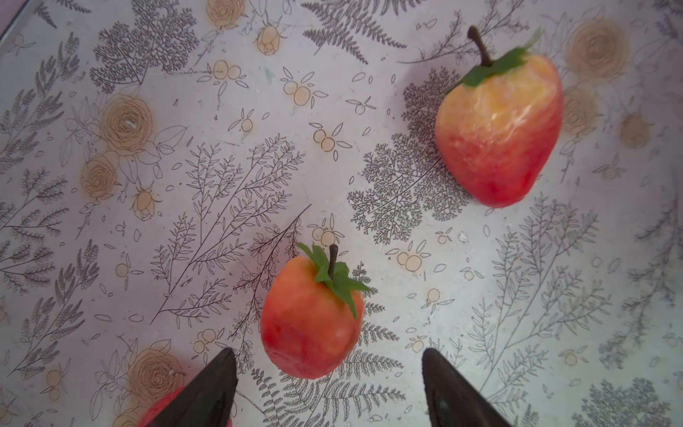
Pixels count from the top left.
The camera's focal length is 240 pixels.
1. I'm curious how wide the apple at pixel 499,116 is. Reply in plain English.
Roughly 6.3 centimeters.
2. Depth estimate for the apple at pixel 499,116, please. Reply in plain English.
11.9 centimeters from the camera.
